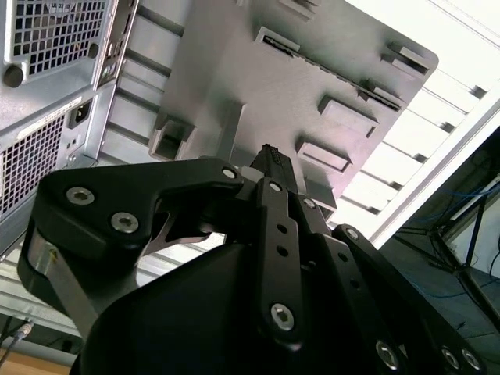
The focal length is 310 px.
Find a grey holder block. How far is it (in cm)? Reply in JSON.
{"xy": [170, 137], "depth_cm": 31.3}
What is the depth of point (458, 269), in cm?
109.6
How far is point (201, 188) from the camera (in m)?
0.107
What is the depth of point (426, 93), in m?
0.296
